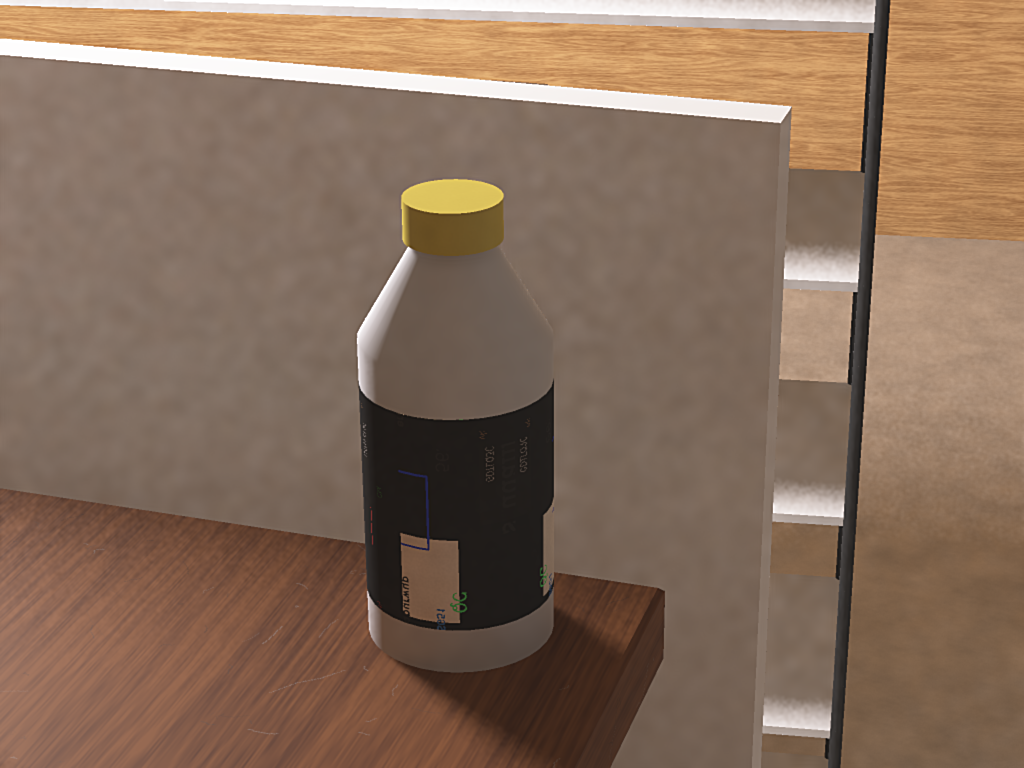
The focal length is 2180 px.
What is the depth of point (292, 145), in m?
0.827
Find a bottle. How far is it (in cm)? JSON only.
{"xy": [457, 442], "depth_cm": 63.9}
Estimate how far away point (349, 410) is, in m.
0.867
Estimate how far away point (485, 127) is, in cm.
79.9
